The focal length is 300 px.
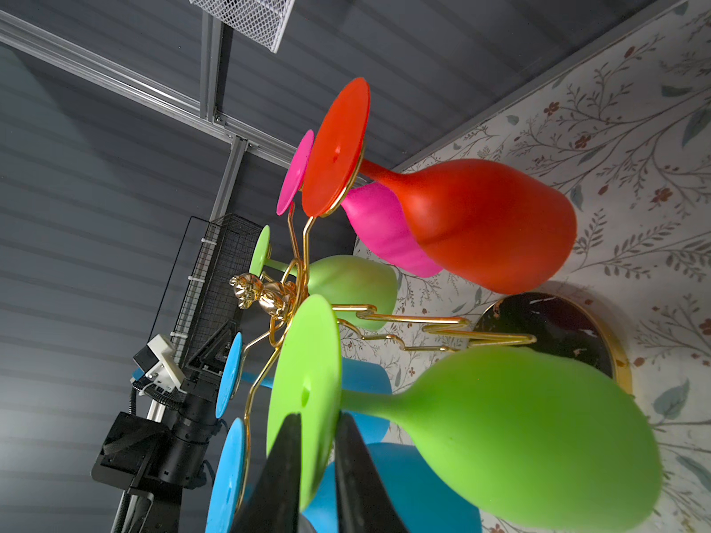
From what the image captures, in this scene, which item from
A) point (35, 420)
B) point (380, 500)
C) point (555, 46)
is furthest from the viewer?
point (35, 420)

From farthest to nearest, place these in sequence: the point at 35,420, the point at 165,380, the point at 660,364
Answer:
the point at 35,420, the point at 165,380, the point at 660,364

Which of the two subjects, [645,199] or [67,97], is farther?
[67,97]

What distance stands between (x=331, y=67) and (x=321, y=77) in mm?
32

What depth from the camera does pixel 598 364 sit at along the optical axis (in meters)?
0.29

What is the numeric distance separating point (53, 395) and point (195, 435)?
42.5 centimetres

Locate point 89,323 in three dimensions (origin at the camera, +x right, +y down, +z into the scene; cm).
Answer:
(-57.1, 11.4, 57.5)

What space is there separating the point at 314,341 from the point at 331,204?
8.1cm

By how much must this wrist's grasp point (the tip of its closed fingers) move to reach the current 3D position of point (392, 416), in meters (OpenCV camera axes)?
(0.027, 0.006, 0.026)

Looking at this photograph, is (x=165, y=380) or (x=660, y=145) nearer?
(x=660, y=145)

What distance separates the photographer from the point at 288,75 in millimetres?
562

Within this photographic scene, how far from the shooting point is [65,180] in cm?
56.7

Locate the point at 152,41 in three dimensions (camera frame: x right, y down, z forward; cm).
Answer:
(-39.5, -41.2, 52.6)

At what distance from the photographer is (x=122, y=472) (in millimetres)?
344

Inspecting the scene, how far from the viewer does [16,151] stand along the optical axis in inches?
20.81

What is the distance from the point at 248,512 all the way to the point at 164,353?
0.44 m

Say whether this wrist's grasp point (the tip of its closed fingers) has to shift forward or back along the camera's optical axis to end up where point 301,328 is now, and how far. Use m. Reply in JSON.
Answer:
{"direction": "forward", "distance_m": 0.033}

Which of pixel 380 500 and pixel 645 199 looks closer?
pixel 380 500

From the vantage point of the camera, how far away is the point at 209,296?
0.68m

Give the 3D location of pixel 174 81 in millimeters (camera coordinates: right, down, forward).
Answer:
(-414, -395, 625)

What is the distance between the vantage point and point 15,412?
50.8cm

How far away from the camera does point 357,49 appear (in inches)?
19.15

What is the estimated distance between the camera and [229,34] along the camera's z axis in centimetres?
49.3

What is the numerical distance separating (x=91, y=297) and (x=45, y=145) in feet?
1.05

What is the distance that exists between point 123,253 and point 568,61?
2.804 ft

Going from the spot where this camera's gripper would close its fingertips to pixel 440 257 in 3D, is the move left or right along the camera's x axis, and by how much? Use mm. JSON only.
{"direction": "right", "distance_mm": 74}

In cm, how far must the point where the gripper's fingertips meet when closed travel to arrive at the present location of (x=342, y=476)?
2.2
